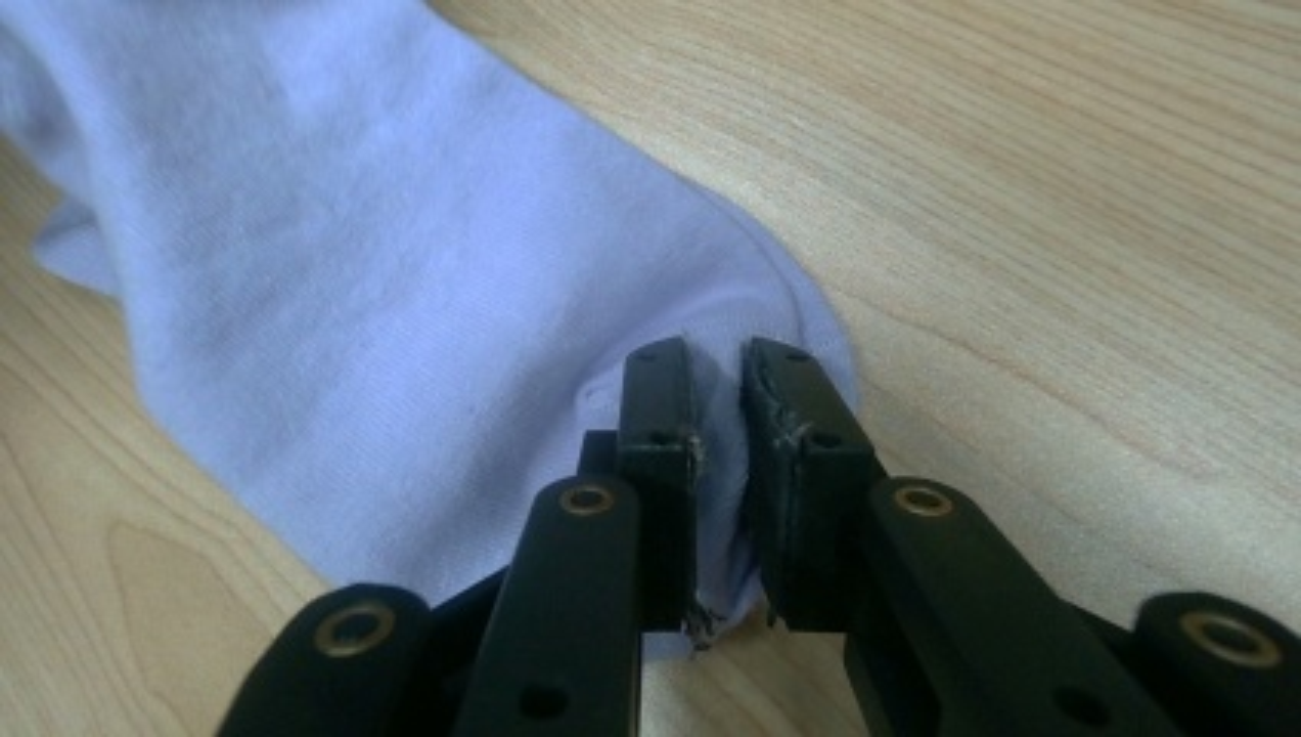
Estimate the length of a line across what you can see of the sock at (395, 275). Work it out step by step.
True size ~ 9.3 cm
Edges: (247, 504), (522, 79)
Size in the image = sqrt((522 - 247)**2 + (504 - 79)**2) = 506 px
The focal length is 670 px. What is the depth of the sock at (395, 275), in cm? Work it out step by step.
Depth = focal length * true size / size in the image = 670 * 9.3 / 506 = 12.3 cm
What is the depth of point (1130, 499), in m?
0.101
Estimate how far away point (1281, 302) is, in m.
0.105
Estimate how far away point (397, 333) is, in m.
0.116
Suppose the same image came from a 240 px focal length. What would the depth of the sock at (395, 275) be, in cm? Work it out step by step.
Depth = focal length * true size / size in the image = 240 * 9.3 / 506 = 4.4 cm
